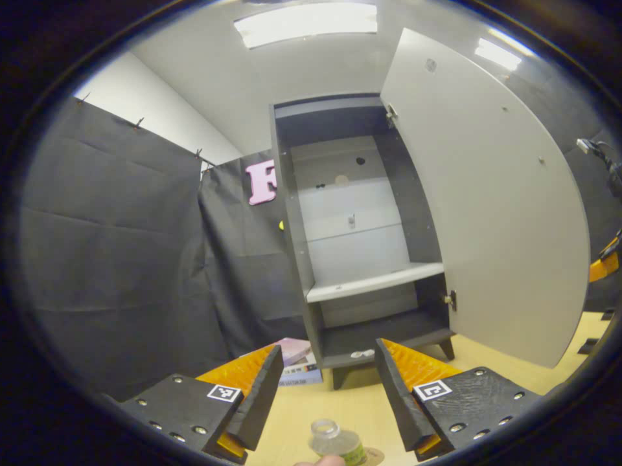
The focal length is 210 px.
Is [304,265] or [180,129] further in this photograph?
[180,129]

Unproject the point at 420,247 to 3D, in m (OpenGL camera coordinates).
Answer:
(0.365, -0.055, -0.623)

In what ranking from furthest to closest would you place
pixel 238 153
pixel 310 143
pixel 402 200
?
pixel 238 153 > pixel 310 143 > pixel 402 200

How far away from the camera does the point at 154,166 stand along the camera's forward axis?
920mm

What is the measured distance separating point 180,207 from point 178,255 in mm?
350

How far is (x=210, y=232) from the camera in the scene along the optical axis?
46.63 inches

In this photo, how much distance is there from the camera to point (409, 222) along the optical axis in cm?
68.0

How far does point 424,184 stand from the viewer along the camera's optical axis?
506mm

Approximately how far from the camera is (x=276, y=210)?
4.041 ft

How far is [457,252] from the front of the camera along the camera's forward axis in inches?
15.89

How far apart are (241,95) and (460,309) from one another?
114.21 inches

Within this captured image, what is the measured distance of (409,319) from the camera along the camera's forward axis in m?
0.610

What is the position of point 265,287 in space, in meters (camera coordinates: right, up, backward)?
(-0.248, -0.337, -1.074)

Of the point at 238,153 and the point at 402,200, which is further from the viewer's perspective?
the point at 238,153

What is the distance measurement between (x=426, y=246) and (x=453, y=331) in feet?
1.033

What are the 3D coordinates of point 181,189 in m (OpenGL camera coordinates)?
(-0.841, 0.317, -1.130)

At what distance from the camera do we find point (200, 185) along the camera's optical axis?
1323 mm

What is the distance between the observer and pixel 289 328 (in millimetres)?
1002

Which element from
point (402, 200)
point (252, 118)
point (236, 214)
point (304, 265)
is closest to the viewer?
point (304, 265)

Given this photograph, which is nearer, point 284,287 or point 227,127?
point 284,287

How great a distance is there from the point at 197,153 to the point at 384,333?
1.769m

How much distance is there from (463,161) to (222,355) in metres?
1.364

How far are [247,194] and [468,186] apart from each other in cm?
124.1
